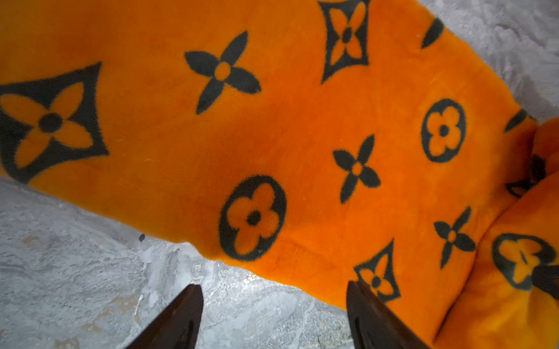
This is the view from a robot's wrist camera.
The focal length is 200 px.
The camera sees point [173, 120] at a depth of 12.8cm.
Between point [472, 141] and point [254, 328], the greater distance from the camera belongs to point [472, 141].
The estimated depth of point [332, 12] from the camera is 14.5cm.
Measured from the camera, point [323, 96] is 14.9cm away.
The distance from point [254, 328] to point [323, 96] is 18.4cm.
